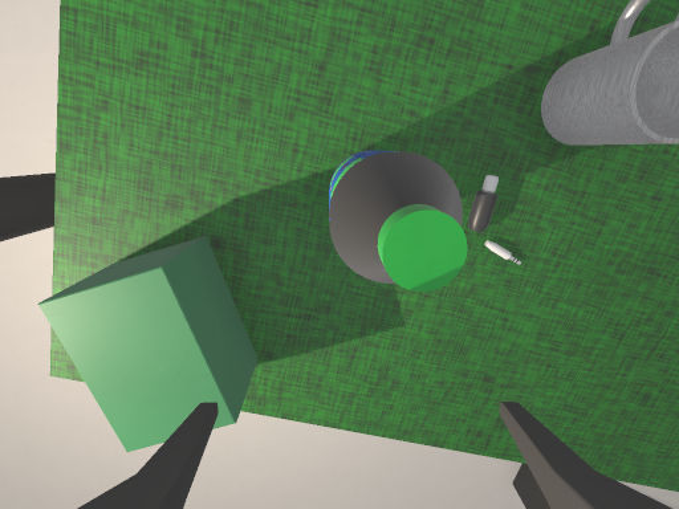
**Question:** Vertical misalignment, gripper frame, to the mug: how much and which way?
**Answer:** Up: 11.5 centimetres

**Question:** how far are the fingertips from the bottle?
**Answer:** 6.1 centimetres

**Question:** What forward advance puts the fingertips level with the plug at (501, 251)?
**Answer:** 19.7 centimetres

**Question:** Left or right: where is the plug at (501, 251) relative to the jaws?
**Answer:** Right

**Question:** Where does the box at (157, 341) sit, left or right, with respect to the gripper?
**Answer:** Left

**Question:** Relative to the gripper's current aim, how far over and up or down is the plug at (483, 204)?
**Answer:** Right: 11.4 centimetres and up: 3.5 centimetres

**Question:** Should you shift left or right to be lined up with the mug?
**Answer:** Right

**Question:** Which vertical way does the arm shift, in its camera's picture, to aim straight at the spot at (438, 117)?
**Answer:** Up

